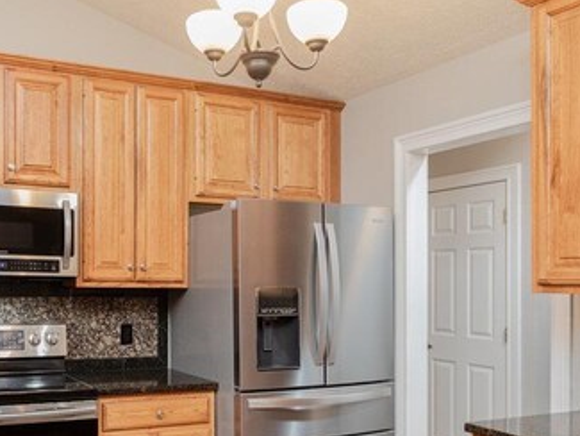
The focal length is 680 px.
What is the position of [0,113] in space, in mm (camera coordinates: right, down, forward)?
(-1311, -479, 2974)

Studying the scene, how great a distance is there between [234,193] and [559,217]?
166 cm

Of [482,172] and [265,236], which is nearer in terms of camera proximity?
[265,236]

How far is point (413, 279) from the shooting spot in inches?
140

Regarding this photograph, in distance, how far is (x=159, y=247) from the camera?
329cm

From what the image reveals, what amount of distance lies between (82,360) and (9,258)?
746mm

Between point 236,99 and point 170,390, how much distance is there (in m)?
1.55

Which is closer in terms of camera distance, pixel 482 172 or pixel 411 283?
pixel 411 283

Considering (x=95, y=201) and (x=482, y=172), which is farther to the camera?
(x=482, y=172)

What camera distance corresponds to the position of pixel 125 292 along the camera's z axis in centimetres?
350

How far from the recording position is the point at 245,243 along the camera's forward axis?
3.06 m

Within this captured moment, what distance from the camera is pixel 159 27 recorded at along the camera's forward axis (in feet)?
11.5

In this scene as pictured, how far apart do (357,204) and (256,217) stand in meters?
0.75

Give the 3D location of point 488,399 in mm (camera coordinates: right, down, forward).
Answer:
(1282, 1193, 4567)

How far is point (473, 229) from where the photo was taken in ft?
15.8

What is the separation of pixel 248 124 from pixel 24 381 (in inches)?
68.1

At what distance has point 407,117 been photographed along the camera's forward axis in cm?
353

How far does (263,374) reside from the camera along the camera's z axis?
3042 millimetres

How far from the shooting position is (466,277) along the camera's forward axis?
481 cm

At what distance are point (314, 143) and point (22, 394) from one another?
6.76 ft

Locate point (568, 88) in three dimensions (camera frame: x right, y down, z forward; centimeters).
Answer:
(87, -40, 234)
